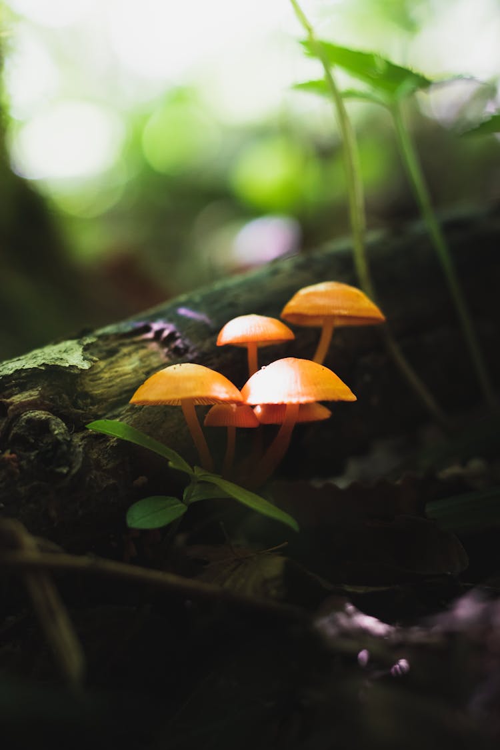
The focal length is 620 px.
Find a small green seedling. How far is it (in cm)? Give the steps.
Pixel: (391, 97)
Endpoints: (355, 49), (495, 401)
Size in pixels = sqrt((495 - 355)**2 + (401 - 49)**2) = 379 px
Physical size ~ 10.2 cm
Depth = focal length * physical size / size in pixels = 620 * 10.2 / 379 = 16.7 cm
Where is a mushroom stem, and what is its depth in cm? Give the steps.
Pixel: (277, 446)
Endpoints: (257, 486), (297, 403)
Size in pixels = sqrt((297 - 257)**2 + (486 - 403)**2) = 92 px
Physical size ~ 2.0 cm
Depth = focal length * physical size / size in pixels = 620 * 2.0 / 92 = 13.5 cm
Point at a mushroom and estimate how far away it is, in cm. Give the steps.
Pixel: (293, 395)
Endpoints: (255, 483), (313, 363)
Size in pixels = sqrt((313 - 255)**2 + (483 - 363)**2) = 133 px
Physical size ~ 2.5 cm
Depth = focal length * physical size / size in pixels = 620 * 2.5 / 133 = 11.7 cm
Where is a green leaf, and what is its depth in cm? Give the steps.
Pixel: (373, 70)
Endpoints: (302, 43), (427, 88)
Size in pixels = sqrt((427 - 302)**2 + (88 - 43)**2) = 133 px
Physical size ~ 3.4 cm
Depth = focal length * physical size / size in pixels = 620 * 3.4 / 133 = 15.8 cm
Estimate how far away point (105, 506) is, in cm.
12.1
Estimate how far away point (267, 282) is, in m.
0.174
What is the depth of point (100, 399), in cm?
13.3
